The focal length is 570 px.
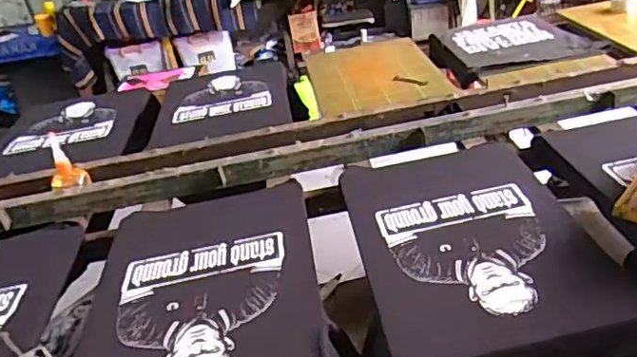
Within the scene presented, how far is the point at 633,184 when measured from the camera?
0.994m

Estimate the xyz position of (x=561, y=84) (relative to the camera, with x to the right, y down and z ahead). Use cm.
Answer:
(62.5, -24.4, 142.6)

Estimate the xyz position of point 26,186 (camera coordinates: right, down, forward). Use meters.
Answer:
(-0.715, 0.021, 1.487)

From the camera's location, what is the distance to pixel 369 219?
1.137 metres

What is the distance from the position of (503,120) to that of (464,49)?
602 millimetres

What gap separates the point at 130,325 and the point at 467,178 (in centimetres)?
75.6

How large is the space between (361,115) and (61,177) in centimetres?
74.1

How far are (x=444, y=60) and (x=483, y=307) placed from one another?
115.1cm

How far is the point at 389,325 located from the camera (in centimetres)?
87.5

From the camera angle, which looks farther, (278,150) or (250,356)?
(278,150)

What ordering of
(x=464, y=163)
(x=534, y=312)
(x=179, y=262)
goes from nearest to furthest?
(x=534, y=312) → (x=179, y=262) → (x=464, y=163)

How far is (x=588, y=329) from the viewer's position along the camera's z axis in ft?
2.605

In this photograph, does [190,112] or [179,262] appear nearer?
[179,262]

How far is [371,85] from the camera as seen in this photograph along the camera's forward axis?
5.542ft

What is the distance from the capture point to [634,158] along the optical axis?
1.120 m

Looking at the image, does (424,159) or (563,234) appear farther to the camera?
(424,159)

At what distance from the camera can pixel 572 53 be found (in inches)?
64.07

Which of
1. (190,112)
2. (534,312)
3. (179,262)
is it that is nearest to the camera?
(534,312)

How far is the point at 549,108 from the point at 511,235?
1.550ft

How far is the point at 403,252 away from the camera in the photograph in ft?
3.346

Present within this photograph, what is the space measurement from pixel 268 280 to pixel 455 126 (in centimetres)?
63.0

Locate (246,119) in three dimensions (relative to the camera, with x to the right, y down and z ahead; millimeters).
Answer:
(-212, -178, 1753)

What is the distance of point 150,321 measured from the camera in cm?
98.3
